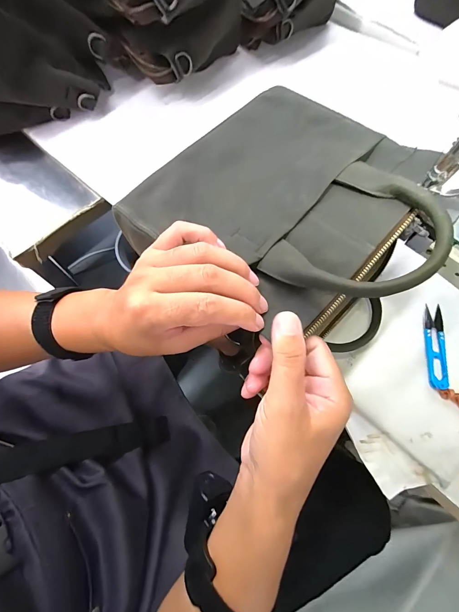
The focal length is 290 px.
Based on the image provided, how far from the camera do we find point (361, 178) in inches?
9.99

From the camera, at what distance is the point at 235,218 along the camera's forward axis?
265 mm

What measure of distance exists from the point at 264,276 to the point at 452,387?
0.824ft

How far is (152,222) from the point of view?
0.259 metres

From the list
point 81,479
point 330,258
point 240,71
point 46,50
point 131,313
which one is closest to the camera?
point 131,313

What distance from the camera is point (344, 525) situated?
0.461 m

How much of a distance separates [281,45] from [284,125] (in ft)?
1.241

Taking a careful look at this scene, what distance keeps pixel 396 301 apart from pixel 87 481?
1.406 ft

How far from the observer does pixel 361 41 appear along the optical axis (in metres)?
0.598

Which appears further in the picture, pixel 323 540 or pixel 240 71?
pixel 240 71

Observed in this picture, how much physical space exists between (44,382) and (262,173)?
0.410m

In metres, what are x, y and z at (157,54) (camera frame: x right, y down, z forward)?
(-0.111, -0.387, 0.454)

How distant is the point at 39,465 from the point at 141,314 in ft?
0.852

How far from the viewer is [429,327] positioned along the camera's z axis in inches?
13.43

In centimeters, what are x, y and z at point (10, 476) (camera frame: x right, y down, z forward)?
(-22.7, 17.8, 29.7)

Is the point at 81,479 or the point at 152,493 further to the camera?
the point at 152,493

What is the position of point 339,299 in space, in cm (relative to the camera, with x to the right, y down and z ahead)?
(8.9, -0.5, 23.2)

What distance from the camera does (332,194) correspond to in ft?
0.839

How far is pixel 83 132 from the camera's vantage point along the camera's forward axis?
1.577ft

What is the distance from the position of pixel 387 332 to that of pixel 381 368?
0.150 feet

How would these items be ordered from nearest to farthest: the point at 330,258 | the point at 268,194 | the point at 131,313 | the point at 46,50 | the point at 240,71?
the point at 131,313 < the point at 330,258 < the point at 268,194 < the point at 46,50 < the point at 240,71

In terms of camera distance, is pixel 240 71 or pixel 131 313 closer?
pixel 131 313

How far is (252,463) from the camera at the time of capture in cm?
20.2
